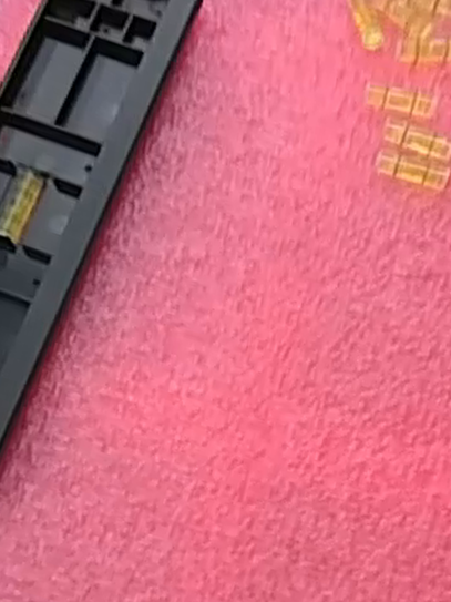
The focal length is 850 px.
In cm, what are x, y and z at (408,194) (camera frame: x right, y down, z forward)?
(5.2, -2.9, 24.5)

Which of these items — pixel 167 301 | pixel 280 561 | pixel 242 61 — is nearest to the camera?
pixel 280 561

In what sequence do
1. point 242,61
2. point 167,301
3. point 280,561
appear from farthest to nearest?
point 242,61, point 167,301, point 280,561

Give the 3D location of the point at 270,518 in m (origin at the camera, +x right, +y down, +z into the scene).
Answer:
(0.012, 0.056, 0.215)

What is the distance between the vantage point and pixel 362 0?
26.3 cm

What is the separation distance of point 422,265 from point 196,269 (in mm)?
63

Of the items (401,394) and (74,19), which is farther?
(74,19)

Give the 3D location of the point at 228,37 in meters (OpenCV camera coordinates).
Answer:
(0.001, -0.077, 0.266)

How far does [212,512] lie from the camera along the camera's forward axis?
216 mm

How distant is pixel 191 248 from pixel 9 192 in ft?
0.172

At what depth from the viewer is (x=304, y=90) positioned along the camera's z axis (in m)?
0.258

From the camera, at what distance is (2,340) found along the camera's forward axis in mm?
232

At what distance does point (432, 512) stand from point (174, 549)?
0.220ft

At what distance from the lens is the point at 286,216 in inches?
9.63

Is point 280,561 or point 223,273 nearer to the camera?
point 280,561

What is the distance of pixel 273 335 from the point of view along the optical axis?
23.2 cm

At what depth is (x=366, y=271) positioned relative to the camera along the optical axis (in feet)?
0.781

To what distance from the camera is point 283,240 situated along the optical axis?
24.2cm

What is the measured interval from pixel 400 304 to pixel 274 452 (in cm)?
5.4

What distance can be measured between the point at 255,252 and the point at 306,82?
0.055 m

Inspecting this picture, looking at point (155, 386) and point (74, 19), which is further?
point (74, 19)

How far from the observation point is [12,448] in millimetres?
225

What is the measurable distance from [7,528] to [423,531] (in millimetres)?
108
